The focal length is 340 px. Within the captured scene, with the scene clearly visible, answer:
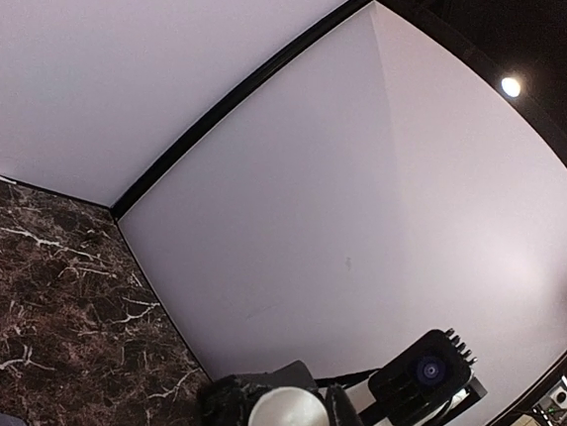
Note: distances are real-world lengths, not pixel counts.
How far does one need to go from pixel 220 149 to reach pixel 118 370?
0.58m

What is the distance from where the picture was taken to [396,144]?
73.4cm

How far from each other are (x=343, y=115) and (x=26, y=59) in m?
0.68

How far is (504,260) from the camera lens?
24.34 inches

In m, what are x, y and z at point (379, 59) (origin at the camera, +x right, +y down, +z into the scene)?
(0.244, -0.390, 0.784)

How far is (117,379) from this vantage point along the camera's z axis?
0.45m

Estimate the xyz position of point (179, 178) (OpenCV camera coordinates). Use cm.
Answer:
(-27.7, -9.2, 87.5)

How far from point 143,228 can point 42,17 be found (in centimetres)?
60.9

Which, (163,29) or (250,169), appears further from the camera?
(250,169)

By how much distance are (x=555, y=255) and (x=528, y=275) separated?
8.5cm

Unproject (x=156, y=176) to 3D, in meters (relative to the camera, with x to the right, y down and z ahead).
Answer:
(-0.344, -0.099, 0.878)

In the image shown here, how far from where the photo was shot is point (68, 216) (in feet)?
2.11

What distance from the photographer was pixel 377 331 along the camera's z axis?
66.7cm

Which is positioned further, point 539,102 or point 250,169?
point 539,102

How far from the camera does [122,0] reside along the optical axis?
1.512ft

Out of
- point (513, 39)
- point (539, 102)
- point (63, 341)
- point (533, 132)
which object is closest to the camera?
point (63, 341)

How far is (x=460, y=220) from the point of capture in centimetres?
66.3

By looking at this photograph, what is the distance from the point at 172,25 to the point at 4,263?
1.724 feet

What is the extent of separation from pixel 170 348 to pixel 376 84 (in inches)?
30.09

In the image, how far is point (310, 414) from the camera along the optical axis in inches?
2.87

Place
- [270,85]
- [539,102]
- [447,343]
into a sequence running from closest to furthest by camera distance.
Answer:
[447,343] → [270,85] → [539,102]

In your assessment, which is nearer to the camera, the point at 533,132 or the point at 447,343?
the point at 447,343

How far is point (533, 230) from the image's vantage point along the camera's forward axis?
1.997ft
